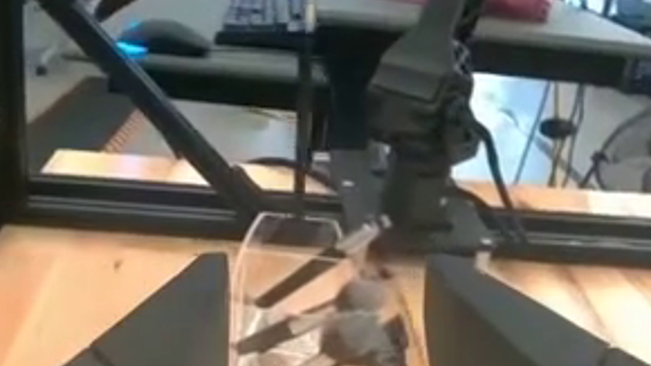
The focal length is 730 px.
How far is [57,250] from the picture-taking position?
59.4cm

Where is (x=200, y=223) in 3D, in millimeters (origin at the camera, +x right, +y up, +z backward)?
(-112, -36, -643)

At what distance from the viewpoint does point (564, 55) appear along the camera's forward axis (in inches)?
38.90

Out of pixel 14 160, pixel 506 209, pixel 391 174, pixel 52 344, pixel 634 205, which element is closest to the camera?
pixel 52 344

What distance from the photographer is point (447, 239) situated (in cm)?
65.5

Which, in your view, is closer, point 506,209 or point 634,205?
point 506,209

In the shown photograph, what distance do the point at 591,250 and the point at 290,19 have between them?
1.966 feet

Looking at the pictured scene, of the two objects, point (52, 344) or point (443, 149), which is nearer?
point (52, 344)

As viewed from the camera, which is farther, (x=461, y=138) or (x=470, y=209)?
(x=470, y=209)

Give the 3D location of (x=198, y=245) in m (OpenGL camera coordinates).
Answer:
(-0.112, -0.055, -0.632)

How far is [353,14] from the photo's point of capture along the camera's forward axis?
983 mm

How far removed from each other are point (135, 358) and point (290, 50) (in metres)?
1.007

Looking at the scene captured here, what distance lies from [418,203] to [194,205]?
20.3 centimetres

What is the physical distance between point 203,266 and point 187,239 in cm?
55.6

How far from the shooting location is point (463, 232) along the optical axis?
66.2 cm

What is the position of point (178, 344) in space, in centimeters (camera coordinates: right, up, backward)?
(-1.5, -1.6, -7.4)

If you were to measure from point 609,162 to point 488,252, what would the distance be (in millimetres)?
2445

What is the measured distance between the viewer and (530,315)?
8.7 centimetres

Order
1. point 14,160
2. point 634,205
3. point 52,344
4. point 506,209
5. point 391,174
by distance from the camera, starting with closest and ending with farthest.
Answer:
point 52,344 → point 14,160 → point 391,174 → point 506,209 → point 634,205

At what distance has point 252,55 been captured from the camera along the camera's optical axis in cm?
102.6

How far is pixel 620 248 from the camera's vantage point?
0.699m

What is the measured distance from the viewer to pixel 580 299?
2.067 ft

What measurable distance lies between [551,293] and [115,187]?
1.318ft
